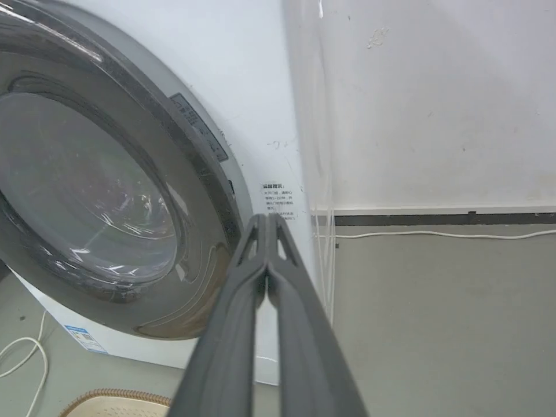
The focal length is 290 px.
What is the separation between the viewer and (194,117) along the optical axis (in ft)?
0.805

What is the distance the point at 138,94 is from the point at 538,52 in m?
0.814

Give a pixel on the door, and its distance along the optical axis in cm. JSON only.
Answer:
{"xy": [71, 185], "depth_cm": 39.9}

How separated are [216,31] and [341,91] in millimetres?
575

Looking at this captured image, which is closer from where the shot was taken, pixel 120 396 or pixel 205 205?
pixel 205 205

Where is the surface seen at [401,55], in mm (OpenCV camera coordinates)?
(281, -351, 660)

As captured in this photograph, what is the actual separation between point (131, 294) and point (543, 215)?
1.046 meters

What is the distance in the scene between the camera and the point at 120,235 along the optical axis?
17.38 inches

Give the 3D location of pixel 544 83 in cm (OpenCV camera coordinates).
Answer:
(59.6, -28.1, 64.3)

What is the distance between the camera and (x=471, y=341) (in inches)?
24.14

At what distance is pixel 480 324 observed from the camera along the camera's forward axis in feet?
2.098

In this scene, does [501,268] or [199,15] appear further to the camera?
[501,268]

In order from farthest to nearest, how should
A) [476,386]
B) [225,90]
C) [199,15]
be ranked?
[476,386], [225,90], [199,15]

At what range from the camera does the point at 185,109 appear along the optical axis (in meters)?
0.240

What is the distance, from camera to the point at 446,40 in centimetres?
62.9

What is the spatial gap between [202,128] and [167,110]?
33mm

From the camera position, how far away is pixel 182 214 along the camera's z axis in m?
0.294

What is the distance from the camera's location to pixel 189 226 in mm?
300
